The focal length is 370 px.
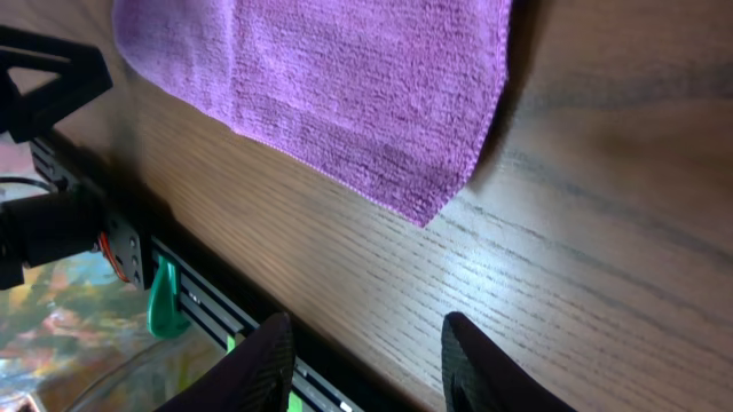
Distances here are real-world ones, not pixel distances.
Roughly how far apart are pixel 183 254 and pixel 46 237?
135 millimetres

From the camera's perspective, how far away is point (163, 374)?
1.762 meters

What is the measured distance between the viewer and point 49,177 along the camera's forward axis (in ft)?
1.444

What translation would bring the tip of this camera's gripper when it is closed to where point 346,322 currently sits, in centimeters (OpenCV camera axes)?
(-1.0, 3.5, 12.7)

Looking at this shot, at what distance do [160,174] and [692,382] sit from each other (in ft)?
1.149

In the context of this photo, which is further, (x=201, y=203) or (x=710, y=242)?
(x=201, y=203)

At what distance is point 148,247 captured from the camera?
313mm

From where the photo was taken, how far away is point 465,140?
0.455ft

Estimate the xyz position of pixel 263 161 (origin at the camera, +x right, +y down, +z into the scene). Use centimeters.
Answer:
(-6.1, -2.6, 22.9)

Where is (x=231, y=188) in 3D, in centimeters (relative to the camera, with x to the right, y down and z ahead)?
(-9.0, -1.1, 25.6)

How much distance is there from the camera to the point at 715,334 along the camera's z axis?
11.8cm

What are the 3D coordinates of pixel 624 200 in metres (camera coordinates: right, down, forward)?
(0.087, -0.001, 0.122)

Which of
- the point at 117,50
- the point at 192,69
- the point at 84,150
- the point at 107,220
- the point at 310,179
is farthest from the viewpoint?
the point at 84,150

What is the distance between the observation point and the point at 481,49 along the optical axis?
0.130 meters

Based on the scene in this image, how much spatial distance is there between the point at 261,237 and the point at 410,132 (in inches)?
5.42

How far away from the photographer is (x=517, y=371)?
0.212 feet

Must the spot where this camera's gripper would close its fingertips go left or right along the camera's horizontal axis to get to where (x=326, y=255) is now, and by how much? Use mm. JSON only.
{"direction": "left", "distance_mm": 21}

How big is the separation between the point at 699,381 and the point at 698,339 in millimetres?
16

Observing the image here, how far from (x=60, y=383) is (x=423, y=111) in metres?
1.787

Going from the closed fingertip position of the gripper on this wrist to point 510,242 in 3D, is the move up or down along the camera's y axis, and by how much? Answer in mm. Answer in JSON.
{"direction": "up", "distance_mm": 20}

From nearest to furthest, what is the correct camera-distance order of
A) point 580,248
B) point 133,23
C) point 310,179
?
point 580,248
point 310,179
point 133,23

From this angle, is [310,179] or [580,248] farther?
[310,179]

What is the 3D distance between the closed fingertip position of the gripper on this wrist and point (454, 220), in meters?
0.084

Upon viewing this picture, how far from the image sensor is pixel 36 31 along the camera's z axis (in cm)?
39.8

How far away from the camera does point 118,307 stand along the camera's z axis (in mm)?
1381

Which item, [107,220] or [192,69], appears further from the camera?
[107,220]

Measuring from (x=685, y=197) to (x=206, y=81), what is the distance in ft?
0.804
